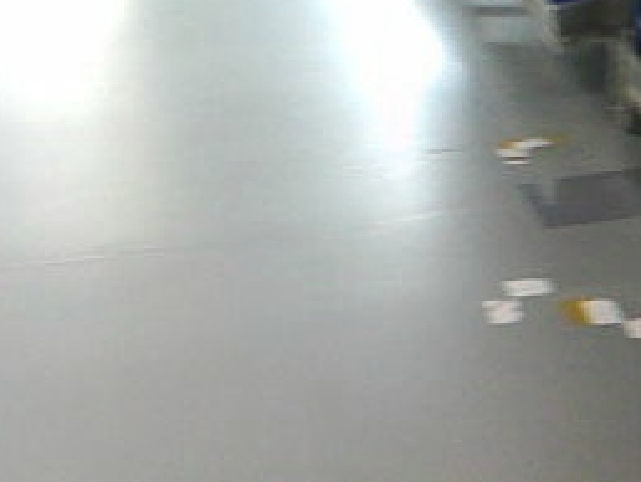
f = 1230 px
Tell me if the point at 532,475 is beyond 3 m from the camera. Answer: nope
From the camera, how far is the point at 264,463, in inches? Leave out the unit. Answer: 65.6
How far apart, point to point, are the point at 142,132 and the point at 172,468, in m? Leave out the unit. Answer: 1.063
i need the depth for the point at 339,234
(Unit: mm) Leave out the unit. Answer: 2169
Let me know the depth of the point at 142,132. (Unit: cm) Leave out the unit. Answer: 258.1
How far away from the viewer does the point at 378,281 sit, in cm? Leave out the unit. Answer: 202.8
